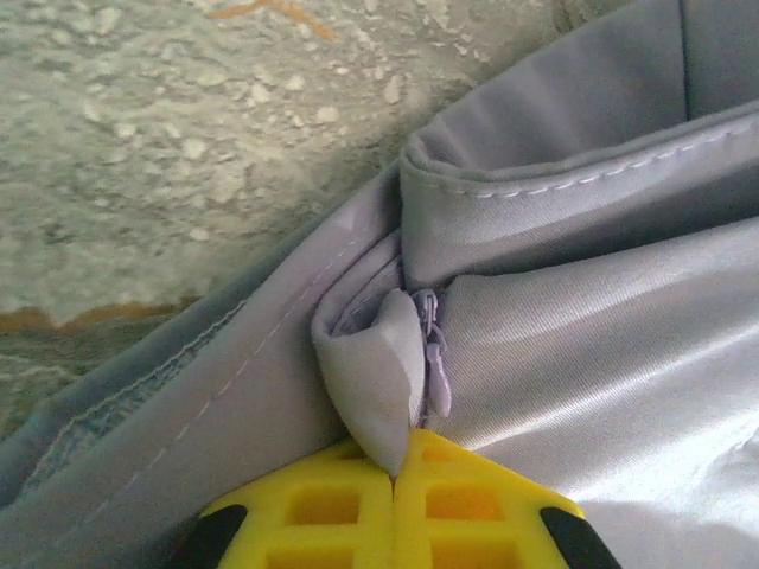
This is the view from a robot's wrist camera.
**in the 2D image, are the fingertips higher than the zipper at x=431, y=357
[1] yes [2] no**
[2] no

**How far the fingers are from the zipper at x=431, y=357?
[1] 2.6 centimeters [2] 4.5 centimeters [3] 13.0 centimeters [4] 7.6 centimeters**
[1] 2.6 centimeters

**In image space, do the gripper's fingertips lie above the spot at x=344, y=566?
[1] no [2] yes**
[2] yes

